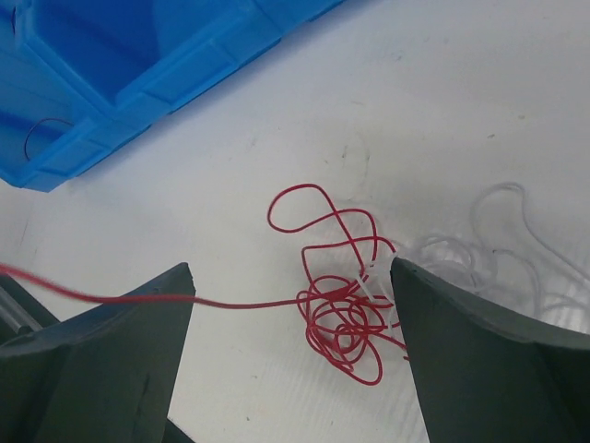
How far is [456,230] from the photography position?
0.645ft

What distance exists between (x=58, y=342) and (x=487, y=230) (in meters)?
0.191

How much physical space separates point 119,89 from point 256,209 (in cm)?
15.1

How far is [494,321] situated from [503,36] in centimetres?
18.6

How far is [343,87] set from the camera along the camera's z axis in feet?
0.803

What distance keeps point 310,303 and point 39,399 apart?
0.183 metres

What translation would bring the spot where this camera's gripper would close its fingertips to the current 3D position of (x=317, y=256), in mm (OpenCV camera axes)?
(15, 2, 87)

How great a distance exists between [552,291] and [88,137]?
1.134 feet

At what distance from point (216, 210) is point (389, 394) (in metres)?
0.179

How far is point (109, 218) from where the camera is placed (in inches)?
14.06

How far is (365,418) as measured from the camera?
207mm

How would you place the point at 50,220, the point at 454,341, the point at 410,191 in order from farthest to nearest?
the point at 50,220 > the point at 410,191 > the point at 454,341

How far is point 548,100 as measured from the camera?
0.184m

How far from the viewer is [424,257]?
203mm

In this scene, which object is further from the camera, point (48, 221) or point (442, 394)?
point (48, 221)

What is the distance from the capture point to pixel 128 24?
323mm

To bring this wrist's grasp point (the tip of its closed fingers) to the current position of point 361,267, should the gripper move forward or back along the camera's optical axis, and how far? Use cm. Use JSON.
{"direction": "forward", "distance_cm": 7.1}

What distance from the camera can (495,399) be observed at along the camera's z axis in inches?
2.92

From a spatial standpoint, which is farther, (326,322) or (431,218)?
(326,322)

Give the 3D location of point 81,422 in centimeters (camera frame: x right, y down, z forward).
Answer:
(-4.3, 3.9, 7.2)

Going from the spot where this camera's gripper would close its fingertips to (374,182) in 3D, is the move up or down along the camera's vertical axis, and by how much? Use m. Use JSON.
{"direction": "up", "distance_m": 0.045}

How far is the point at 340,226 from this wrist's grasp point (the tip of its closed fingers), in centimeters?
8.9

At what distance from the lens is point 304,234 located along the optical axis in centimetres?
24.4

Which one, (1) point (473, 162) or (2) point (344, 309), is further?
(2) point (344, 309)

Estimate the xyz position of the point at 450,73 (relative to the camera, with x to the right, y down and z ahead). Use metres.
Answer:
(0.091, -0.090, 0.210)

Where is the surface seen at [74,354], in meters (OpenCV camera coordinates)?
(-0.043, 0.025, 0.069)

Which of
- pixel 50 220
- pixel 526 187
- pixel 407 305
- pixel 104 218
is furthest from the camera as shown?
pixel 50 220
